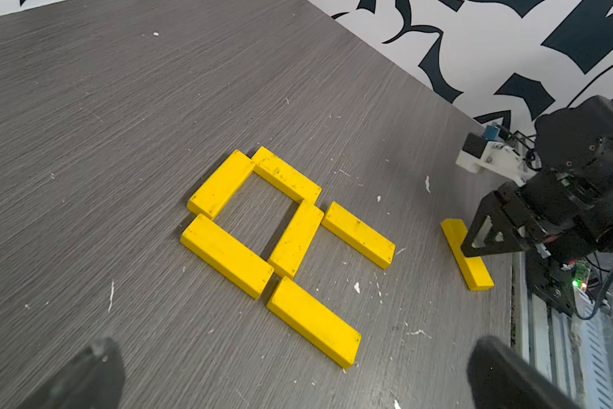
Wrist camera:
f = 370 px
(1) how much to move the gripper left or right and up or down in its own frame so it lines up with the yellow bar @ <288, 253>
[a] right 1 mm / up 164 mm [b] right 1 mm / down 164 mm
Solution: [b]
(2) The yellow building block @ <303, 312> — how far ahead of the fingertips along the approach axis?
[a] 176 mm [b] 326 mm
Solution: [a]
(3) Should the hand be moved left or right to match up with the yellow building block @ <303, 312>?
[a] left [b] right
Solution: [b]
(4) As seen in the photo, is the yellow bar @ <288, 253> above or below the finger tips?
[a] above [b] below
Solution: [a]
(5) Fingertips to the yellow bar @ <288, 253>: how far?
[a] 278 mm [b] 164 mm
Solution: [a]
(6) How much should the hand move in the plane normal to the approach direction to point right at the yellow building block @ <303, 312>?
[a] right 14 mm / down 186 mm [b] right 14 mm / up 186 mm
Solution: [a]
